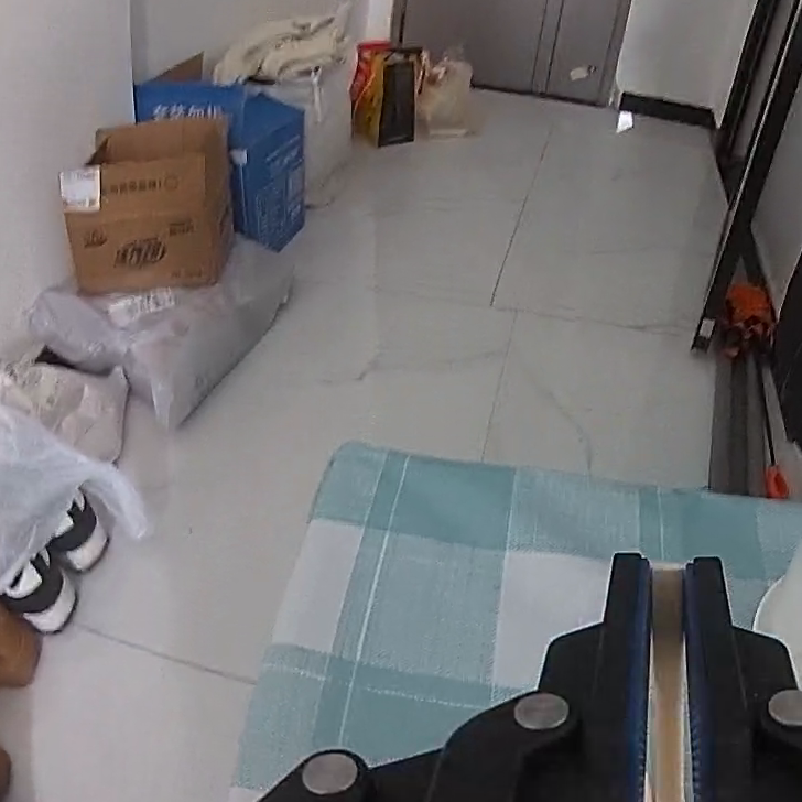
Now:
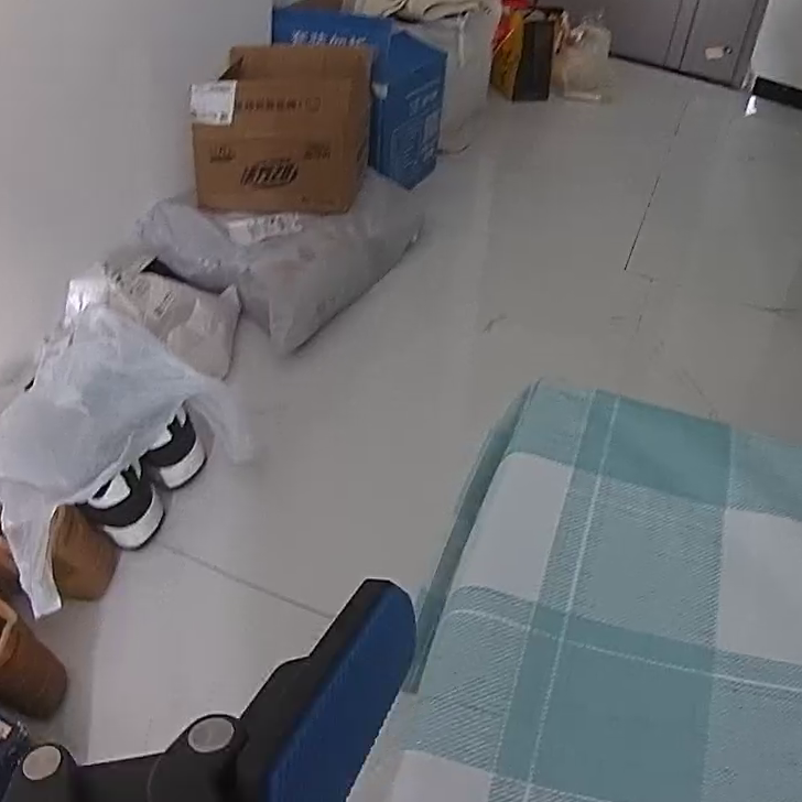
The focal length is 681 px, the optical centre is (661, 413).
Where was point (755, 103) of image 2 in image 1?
[625, 118]
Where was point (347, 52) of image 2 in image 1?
[203, 123]
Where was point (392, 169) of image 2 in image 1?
[259, 232]
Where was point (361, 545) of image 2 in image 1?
[257, 606]
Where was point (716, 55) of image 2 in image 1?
[581, 75]
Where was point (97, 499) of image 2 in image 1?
[13, 589]
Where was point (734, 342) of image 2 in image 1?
[601, 364]
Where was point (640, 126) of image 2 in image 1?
[506, 156]
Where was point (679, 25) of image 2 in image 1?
[541, 50]
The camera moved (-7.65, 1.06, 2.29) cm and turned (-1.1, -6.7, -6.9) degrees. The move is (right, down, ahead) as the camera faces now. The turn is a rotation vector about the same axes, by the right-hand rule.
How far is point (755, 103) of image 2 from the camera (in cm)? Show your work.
In image 1: (625, 118)
Lens distortion: too large to triangulate
Estimated depth ≈ 221.1 cm
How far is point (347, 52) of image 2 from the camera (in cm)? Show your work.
In image 1: (203, 123)
Lens distortion: too large to triangulate
Estimated depth ≈ 86.4 cm
